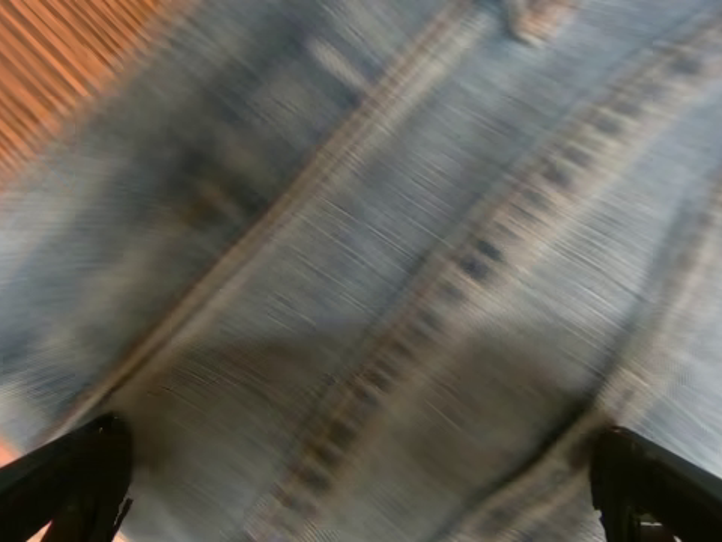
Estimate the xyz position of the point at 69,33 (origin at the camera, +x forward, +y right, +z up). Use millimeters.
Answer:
(120, -72, 58)

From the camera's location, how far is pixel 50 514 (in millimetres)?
74

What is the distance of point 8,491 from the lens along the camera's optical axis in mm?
64

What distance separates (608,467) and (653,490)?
1.4cm

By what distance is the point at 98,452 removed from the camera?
85 mm

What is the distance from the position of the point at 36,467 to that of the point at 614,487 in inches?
3.77

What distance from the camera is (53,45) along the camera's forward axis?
120mm

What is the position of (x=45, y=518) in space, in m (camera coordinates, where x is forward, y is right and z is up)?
(0.073, -0.047, -0.037)

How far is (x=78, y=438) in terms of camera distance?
8.1cm

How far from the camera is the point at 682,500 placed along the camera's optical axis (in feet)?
0.23

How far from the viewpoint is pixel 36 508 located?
0.229 feet

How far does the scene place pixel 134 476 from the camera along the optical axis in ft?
0.33

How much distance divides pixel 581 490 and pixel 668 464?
0.03m

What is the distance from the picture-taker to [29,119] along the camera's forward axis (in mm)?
121

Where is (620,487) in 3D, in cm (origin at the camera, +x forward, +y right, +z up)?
(8.6, 4.6, -3.8)
